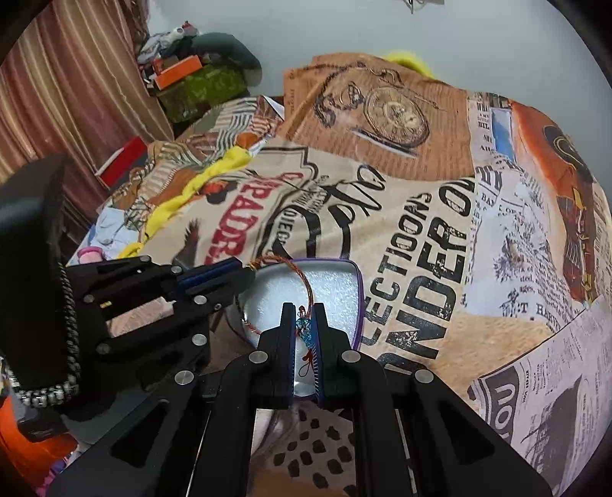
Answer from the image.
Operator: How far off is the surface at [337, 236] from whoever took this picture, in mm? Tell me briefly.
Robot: 198 mm.
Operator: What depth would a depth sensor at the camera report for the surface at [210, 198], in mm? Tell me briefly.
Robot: Roughly 255 mm from the viewpoint.
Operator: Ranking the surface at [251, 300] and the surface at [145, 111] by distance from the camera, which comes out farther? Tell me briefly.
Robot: The surface at [145, 111] is more distant.
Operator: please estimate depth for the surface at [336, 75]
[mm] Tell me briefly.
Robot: I'd estimate 345 mm.
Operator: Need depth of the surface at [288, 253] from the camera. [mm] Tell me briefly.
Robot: It's about 205 mm away.
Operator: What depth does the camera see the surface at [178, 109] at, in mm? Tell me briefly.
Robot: The depth is 1189 mm.
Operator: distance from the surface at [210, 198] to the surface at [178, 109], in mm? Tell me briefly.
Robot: Roughly 1456 mm.
